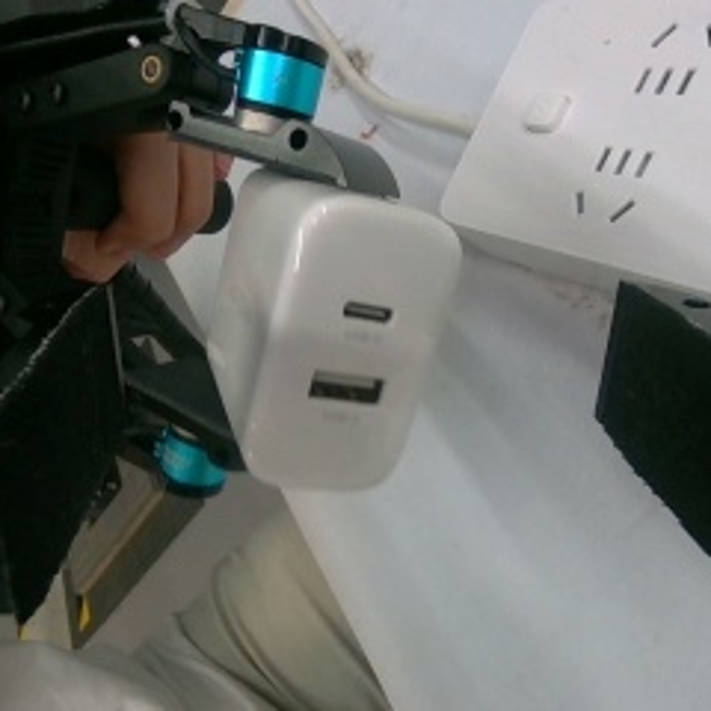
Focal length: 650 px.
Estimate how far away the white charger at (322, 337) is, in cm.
10.3
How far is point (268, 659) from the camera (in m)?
0.421
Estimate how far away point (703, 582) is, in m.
0.167
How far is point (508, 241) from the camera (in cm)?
21.1
